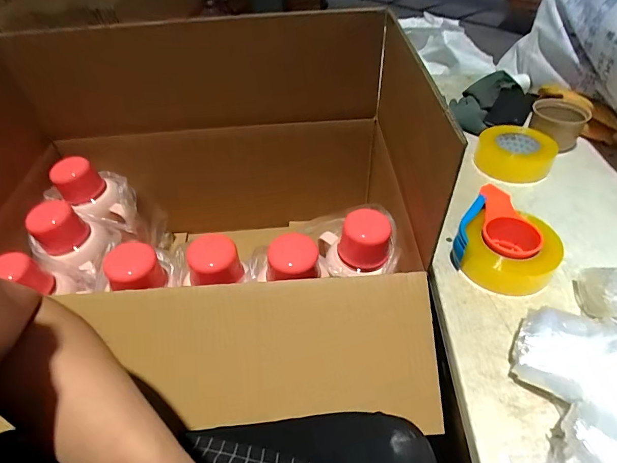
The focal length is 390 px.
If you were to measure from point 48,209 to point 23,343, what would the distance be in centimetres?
43.7

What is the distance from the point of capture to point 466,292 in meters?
0.547

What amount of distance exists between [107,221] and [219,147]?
26.7 centimetres

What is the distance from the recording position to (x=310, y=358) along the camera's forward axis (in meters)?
0.503

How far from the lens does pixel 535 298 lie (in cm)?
53.4

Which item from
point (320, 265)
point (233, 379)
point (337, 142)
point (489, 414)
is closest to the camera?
point (489, 414)

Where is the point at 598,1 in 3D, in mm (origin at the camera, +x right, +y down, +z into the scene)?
(573, -453, 764)

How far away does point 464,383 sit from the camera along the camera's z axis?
45.4 centimetres

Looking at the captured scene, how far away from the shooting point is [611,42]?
721 millimetres

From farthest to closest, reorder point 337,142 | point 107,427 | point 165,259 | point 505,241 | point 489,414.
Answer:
point 337,142 → point 165,259 → point 505,241 → point 489,414 → point 107,427

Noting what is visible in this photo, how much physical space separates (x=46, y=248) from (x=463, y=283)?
2.264ft

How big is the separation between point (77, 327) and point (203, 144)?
53.7 cm

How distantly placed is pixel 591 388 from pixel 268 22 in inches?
26.54

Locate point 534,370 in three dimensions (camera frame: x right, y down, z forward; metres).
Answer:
(0.248, 0.153, 0.425)

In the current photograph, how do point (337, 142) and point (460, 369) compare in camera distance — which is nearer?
point (460, 369)

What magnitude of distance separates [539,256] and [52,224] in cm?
76.7

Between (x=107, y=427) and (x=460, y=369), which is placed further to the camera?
(x=460, y=369)

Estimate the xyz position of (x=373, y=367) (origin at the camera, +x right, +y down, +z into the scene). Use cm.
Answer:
(8.3, 17.5, 49.7)

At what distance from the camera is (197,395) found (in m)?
0.501

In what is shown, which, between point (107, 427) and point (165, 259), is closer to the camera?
point (107, 427)

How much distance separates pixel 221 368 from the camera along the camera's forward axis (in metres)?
0.508

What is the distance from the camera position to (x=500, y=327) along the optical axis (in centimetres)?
50.7

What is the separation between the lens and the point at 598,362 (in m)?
0.399
